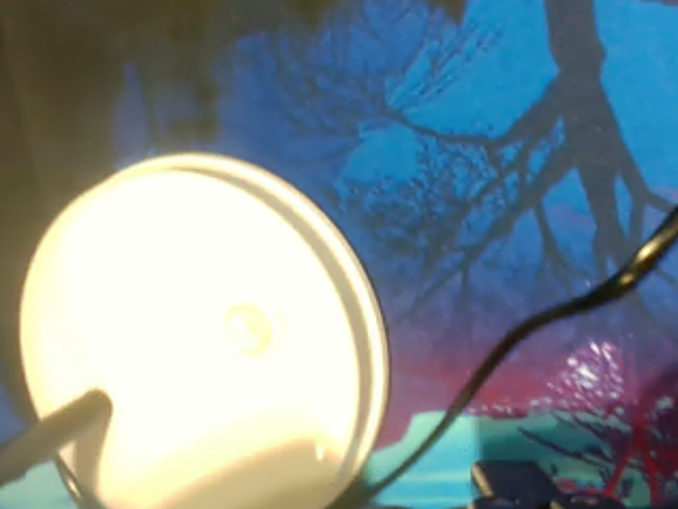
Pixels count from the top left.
When you look at this photo, can you tell me which of the two, the spot at pixel [659, 93] or the spot at pixel [20, 112], is positioned farther away from the camera that took it?
spot at pixel [20, 112]

Would the spot at pixel [118, 371] be more than 700 mm from the camera in this shot?
nope

How far away does the spot at pixel [336, 58] sit from the point where this was shot? In mm, please.
319

